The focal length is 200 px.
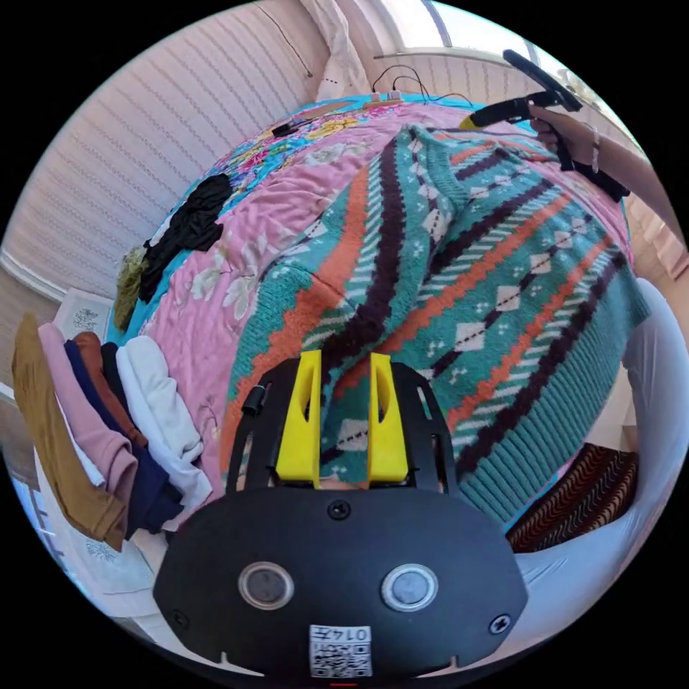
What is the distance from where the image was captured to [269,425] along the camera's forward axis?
0.247 ft

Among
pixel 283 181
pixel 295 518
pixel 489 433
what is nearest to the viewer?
pixel 295 518

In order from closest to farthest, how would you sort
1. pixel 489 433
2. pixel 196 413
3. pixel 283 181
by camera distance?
pixel 489 433
pixel 196 413
pixel 283 181

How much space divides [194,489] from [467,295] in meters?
0.532

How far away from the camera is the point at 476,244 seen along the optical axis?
0.221 metres

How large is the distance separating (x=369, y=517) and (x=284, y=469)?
0.033 meters

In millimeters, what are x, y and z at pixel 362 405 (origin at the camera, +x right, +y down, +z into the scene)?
(18, 57, 219)

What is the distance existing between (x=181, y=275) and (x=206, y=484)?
0.569 metres

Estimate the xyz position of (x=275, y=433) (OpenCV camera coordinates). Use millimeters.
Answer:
(-28, 31, 72)

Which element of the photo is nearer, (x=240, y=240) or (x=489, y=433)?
(x=489, y=433)

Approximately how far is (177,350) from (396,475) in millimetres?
525

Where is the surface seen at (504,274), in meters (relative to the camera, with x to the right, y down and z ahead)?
(0.202, -0.100, 0.200)

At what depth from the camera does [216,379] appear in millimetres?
318

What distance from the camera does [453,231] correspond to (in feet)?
0.770

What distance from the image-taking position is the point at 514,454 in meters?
0.150

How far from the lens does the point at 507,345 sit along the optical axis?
0.603 ft

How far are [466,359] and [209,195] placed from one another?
1.041m

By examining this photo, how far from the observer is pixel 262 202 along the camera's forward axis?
0.420 meters

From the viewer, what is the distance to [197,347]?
1.172 feet

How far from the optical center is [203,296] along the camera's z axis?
1.298ft

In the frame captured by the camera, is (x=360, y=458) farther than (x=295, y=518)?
Yes

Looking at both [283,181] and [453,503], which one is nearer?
[453,503]

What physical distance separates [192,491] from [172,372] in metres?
0.269
